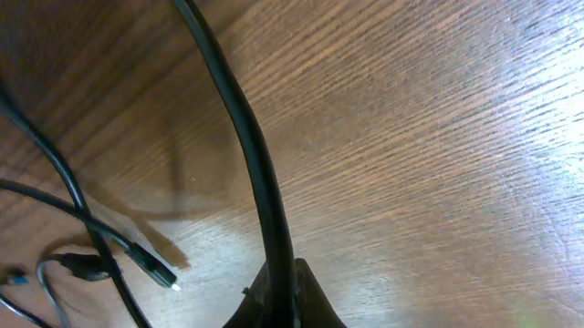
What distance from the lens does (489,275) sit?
14.6 centimetres

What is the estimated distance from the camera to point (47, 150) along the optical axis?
0.541 ft

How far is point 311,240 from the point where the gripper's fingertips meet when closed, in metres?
0.068

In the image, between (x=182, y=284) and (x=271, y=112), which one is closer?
(x=271, y=112)

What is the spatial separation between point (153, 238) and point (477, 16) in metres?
0.204

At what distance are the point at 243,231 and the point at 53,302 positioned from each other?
28.7cm

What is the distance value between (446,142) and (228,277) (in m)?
0.161

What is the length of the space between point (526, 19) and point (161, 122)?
140mm

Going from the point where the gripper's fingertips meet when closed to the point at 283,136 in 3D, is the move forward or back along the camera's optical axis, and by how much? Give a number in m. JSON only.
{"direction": "forward", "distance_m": 0.032}

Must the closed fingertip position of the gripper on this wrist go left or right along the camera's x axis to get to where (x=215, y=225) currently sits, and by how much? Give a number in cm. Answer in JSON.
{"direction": "left", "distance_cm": 4.3}

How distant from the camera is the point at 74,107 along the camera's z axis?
14.5 centimetres

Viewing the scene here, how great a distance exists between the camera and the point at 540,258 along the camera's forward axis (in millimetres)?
133

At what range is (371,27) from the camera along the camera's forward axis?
9.5cm

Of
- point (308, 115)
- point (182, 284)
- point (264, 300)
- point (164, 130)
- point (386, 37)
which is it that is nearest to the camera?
point (264, 300)

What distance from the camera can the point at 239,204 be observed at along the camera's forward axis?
6.20 inches

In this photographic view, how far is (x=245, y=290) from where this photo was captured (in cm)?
20.6

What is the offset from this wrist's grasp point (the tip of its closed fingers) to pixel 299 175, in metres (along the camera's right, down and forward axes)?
(0.005, -0.029, 0.042)

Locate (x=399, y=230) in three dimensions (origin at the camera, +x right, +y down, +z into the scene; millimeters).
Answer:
(53, 32, 142)

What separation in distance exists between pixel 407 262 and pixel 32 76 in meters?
0.207

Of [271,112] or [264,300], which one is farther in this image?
[271,112]

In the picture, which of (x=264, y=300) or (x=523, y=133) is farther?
(x=523, y=133)

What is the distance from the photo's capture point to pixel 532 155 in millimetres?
107

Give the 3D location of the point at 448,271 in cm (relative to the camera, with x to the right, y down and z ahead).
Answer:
(8.1, 5.5, 15.1)

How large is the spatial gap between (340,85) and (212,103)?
54 mm

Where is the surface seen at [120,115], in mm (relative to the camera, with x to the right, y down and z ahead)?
(-80, -23, 140)

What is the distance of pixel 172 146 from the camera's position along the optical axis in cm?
14.4

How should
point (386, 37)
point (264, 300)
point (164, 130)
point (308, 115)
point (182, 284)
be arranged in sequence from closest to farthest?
point (264, 300), point (386, 37), point (308, 115), point (164, 130), point (182, 284)
